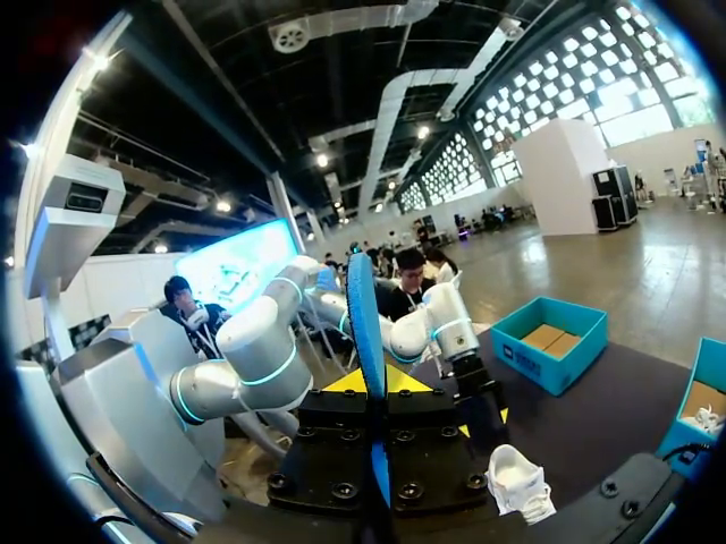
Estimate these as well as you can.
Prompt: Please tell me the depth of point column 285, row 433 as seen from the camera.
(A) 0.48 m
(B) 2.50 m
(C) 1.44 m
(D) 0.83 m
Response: C

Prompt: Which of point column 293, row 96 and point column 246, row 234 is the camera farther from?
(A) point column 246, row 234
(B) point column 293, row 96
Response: B

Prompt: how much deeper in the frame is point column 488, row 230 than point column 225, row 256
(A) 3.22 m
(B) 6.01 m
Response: B

